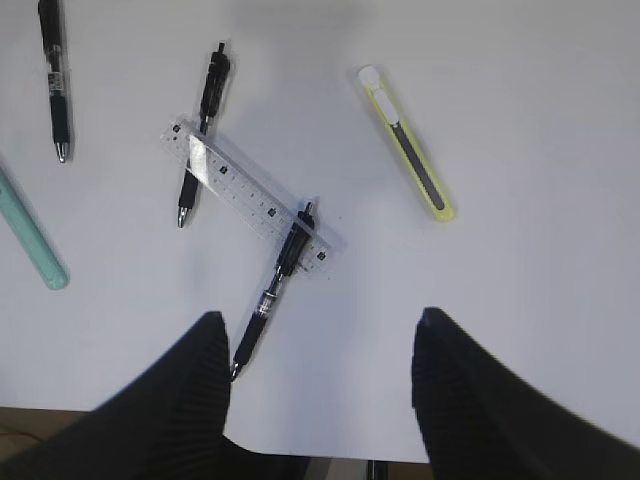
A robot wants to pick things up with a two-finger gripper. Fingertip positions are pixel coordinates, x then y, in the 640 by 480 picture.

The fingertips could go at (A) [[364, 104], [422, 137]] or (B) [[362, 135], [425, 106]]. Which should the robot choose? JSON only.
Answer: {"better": "B", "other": "slips"}

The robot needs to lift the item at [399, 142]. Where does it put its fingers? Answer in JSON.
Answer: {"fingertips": [[384, 157], [428, 133]]}

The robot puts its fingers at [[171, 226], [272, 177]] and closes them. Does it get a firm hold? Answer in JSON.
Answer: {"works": true}

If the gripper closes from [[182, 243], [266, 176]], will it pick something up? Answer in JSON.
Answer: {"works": true}

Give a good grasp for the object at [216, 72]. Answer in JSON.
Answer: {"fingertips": [[215, 218], [301, 191]]}

